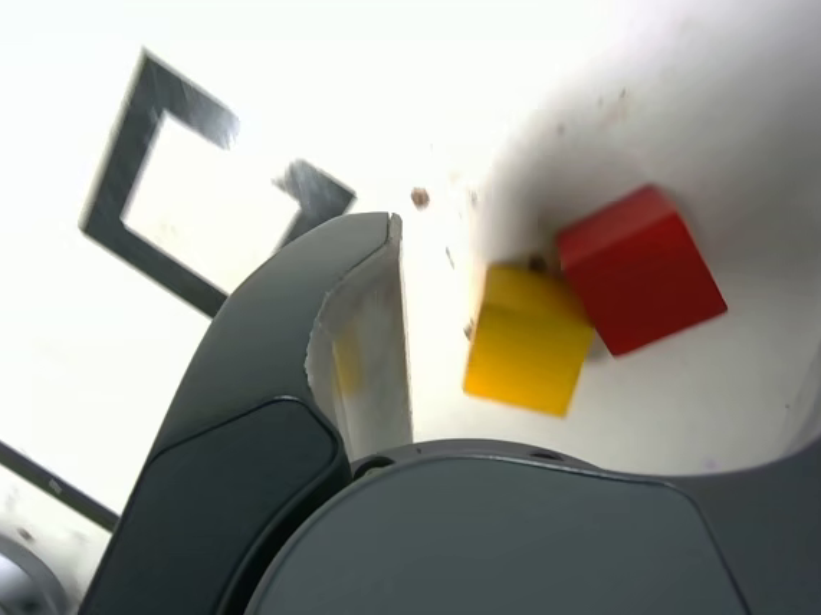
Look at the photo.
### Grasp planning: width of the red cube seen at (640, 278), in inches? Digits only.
1.5

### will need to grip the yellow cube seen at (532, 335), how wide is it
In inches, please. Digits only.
1.6

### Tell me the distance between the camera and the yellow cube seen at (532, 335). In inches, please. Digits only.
8.0

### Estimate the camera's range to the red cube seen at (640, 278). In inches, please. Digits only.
7.3

